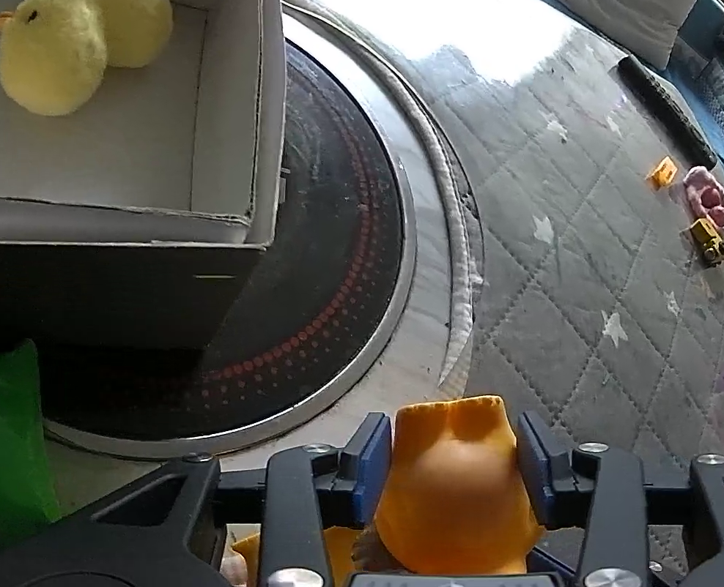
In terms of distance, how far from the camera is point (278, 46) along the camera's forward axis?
16.7 cm

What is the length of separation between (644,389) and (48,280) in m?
0.297

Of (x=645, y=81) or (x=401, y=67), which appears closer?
(x=401, y=67)

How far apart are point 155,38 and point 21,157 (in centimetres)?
7.2

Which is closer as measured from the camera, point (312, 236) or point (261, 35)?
point (261, 35)

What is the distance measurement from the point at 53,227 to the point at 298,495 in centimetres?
7.6

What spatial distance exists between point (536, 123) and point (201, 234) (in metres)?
0.305

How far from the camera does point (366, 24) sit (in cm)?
31.8

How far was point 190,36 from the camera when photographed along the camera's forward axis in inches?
9.31

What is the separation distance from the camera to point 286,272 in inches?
8.44

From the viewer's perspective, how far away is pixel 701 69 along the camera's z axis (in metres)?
1.818

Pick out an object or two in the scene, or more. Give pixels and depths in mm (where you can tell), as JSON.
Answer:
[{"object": "remote", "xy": [667, 109], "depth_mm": 516}, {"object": "yellow plush chick", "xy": [85, 23], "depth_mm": 158}, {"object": "white cardboard box", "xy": [230, 87], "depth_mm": 180}, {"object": "dark round hob", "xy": [333, 263], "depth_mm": 227}, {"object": "large orange rubber duck", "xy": [451, 494]}]

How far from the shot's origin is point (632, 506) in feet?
0.232

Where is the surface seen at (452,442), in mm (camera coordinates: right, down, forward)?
(23, 40, 141)

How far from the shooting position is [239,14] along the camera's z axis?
0.193 metres

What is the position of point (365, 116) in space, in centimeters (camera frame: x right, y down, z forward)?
(0.0, -9.3, 27.9)

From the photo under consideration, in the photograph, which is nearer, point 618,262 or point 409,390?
point 409,390

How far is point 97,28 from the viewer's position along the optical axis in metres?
0.164
